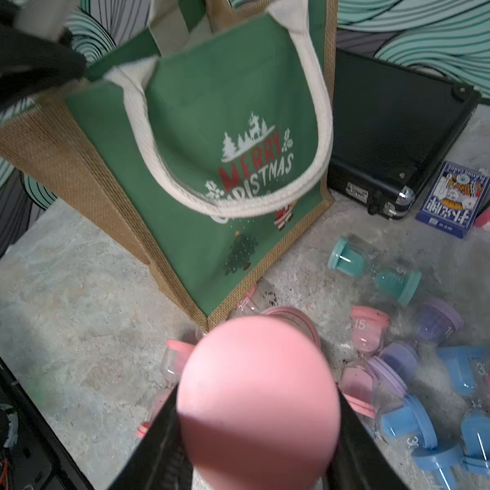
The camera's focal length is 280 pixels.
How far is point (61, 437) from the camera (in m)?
0.353
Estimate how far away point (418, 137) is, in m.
0.365
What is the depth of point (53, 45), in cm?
14.1
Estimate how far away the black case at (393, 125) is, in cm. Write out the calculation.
Actual span ≈ 22.0 cm
Endpoints: (369, 213), (409, 69)
Span in pixels = sqrt((409 - 369)^2 + (213 - 69)^2) = 149 px
Depth = focal length * actual span / span in pixels = 280 * 22.0 / 149 = 41.3 cm
